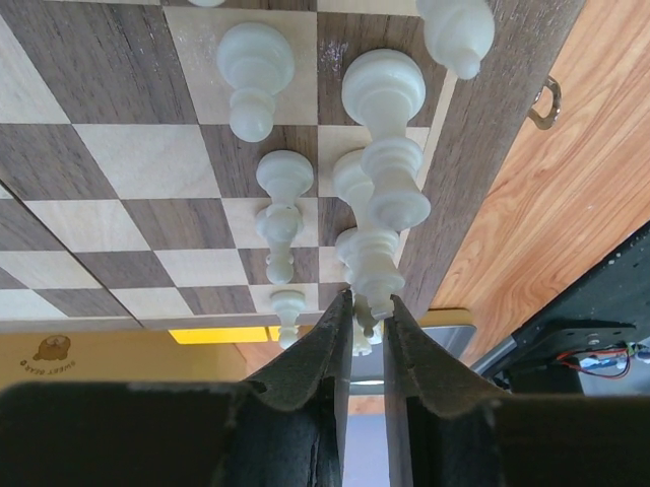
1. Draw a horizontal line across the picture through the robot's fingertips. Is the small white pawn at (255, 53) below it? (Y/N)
N.
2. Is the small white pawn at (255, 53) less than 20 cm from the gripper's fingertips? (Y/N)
Y.
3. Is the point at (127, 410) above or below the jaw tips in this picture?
Below.
